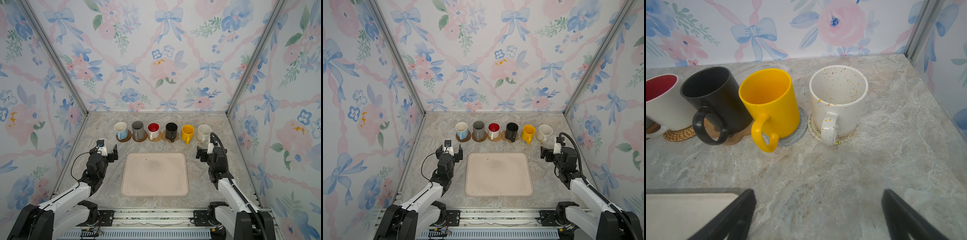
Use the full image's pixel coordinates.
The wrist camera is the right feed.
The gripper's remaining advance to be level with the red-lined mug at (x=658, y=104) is 169 millimeters.
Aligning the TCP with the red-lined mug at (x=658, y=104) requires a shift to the left.
